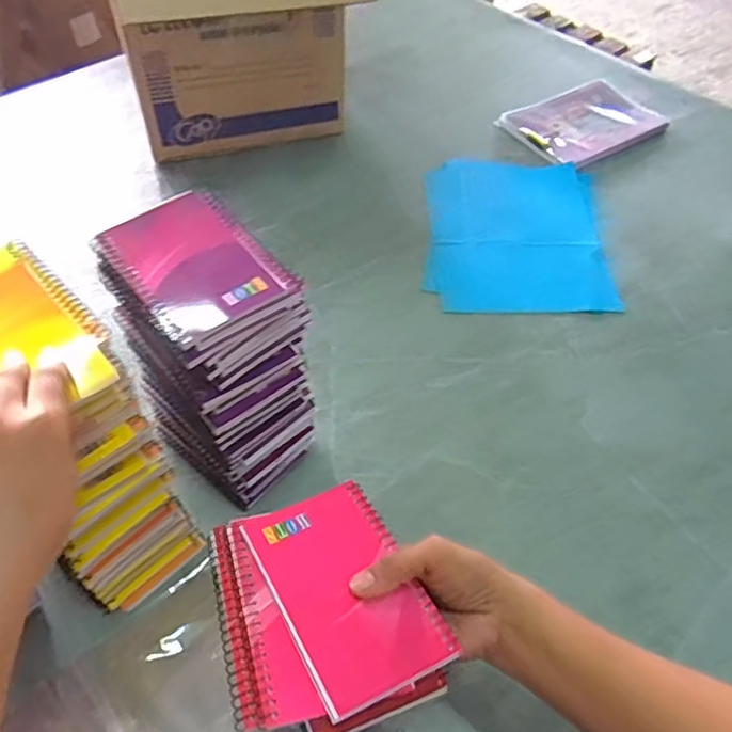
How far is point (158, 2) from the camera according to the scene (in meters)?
0.760

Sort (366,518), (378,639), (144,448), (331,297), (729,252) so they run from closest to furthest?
(378,639) → (366,518) → (144,448) → (331,297) → (729,252)

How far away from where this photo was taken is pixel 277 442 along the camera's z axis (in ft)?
1.813

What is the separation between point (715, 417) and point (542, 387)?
184mm

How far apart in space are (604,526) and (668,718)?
0.866ft

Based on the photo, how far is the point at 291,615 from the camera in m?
0.364

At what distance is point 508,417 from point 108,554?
395 mm

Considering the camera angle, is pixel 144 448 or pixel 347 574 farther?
pixel 144 448

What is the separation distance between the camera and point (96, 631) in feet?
1.816

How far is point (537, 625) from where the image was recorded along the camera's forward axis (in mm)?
381

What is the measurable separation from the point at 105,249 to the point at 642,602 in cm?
53.1

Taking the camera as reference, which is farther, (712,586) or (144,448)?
(712,586)

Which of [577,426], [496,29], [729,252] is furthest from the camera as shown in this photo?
[496,29]

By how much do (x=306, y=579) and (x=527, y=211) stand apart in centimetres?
64.9

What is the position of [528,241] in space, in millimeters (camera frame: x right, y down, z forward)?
(211, -161, 830)

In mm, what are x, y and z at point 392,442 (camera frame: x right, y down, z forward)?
(26, 76, 637)

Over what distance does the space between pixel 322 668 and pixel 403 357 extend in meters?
0.398

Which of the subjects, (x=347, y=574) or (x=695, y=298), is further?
(x=695, y=298)

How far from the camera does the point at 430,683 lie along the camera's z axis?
1.167 ft

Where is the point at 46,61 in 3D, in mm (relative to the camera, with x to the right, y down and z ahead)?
(-1114, -1062, 2231)

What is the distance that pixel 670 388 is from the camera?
0.692m

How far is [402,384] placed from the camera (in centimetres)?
67.4

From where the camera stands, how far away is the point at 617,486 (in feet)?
2.061
